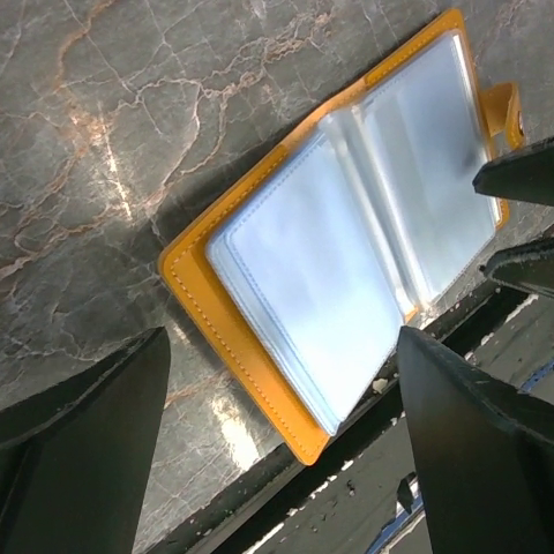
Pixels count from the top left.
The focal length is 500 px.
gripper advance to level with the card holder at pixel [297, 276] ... 2.2 centimeters.
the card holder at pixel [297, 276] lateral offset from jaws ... 0.5 centimeters to the right.
